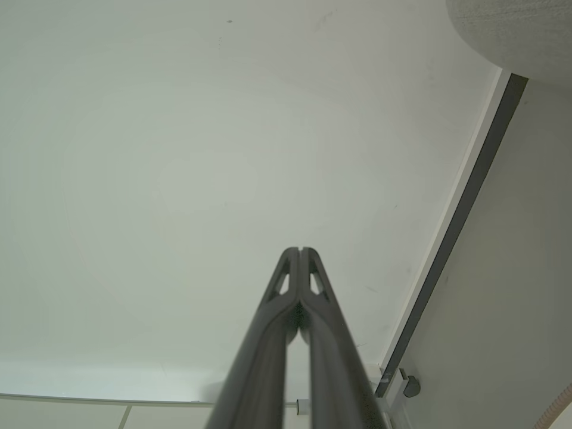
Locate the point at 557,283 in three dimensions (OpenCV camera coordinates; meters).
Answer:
(0.478, 0.121, 0.463)

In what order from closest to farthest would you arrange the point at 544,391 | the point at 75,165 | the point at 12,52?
1. the point at 544,391
2. the point at 12,52
3. the point at 75,165

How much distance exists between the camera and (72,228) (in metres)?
0.719

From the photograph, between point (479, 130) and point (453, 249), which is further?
point (453, 249)

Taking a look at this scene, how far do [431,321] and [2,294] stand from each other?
1243 millimetres

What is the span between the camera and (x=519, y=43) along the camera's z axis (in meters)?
0.243

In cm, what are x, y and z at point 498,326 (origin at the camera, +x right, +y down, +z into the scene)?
(46.3, 24.4, 58.1)

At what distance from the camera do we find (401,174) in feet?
2.159

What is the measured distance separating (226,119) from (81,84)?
268 millimetres

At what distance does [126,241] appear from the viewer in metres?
0.738

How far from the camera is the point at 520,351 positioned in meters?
0.518

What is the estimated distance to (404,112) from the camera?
0.593 m

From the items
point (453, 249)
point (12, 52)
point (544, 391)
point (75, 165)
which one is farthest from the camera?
point (453, 249)

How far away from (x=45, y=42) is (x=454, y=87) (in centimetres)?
75.5

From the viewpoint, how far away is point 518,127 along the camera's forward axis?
0.580 metres

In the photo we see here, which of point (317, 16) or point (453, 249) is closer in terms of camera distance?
point (317, 16)

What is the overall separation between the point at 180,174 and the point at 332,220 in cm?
36.3

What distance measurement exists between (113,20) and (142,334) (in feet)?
2.696

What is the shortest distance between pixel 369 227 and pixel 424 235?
153mm

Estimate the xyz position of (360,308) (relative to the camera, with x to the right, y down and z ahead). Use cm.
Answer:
(22.8, 29.2, 86.7)

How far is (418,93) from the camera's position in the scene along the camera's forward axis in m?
0.576

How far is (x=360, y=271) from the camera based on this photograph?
0.797 metres
